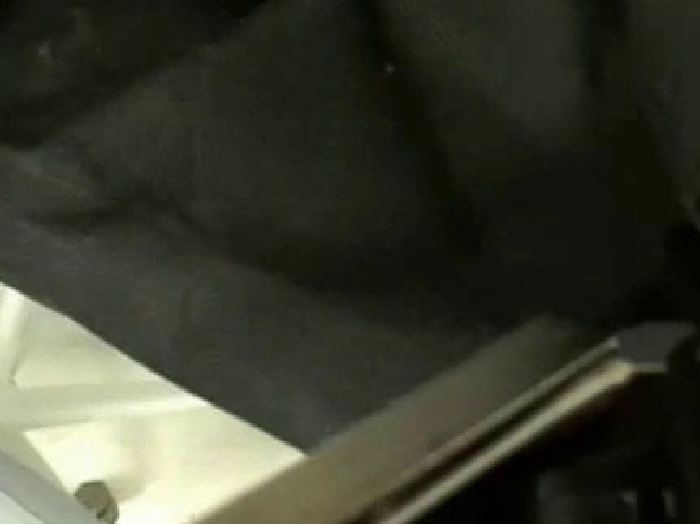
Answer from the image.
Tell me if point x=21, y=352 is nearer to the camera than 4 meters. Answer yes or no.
yes

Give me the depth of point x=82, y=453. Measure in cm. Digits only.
175

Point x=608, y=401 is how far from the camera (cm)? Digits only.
12

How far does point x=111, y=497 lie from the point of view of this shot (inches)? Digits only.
70

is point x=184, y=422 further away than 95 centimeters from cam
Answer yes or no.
yes

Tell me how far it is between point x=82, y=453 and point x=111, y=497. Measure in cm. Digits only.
8

